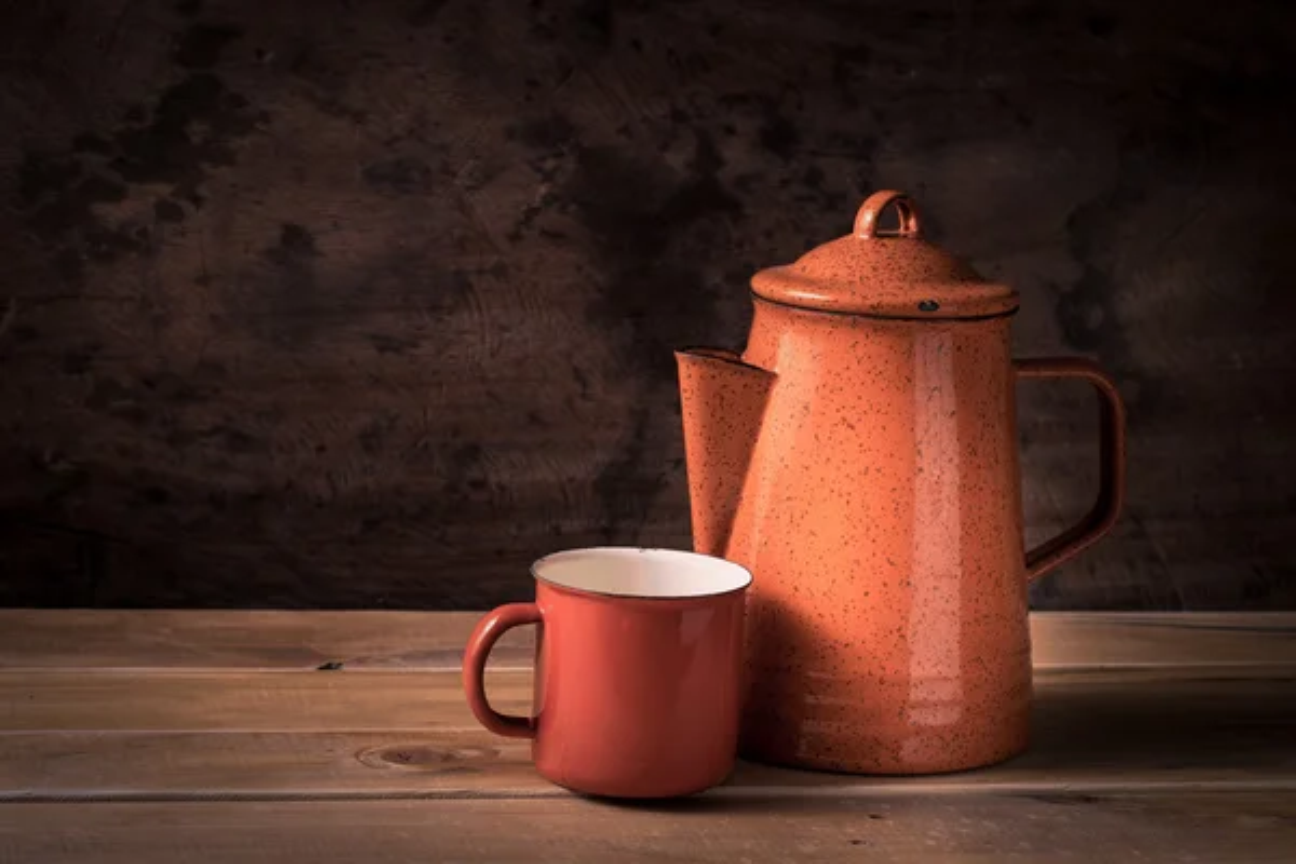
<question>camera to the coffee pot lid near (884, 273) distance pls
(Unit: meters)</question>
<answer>1.068 m</answer>
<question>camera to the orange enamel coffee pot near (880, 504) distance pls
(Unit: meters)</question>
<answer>1.062 m</answer>
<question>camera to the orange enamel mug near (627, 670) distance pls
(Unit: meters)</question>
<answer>1.030 m</answer>
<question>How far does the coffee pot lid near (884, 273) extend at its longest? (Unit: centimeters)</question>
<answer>10.0 cm</answer>
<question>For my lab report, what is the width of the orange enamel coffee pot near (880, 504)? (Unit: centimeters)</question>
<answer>16.2 cm</answer>
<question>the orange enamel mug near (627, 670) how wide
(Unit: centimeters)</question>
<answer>10.2 cm</answer>
